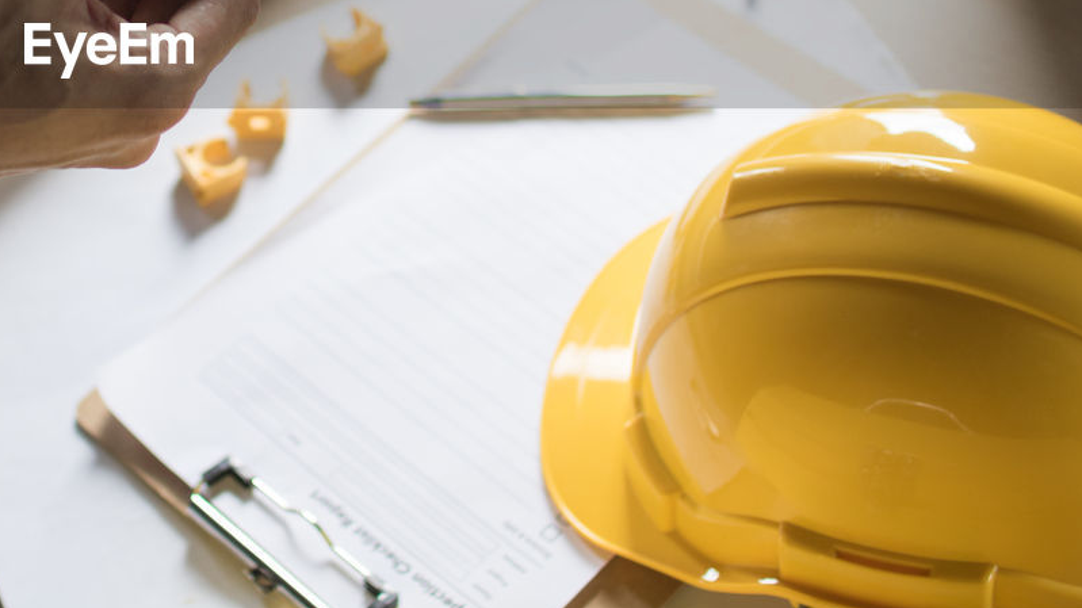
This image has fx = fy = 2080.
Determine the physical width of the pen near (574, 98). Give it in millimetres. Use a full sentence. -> To fit around the pen near (574, 98), the fingers should spread 9 mm.
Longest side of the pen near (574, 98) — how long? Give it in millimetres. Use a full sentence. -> Judging from the image, the pen near (574, 98) is about 133 mm long.
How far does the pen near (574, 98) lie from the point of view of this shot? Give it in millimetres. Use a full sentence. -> The range from the camera to the pen near (574, 98) is 910 mm.
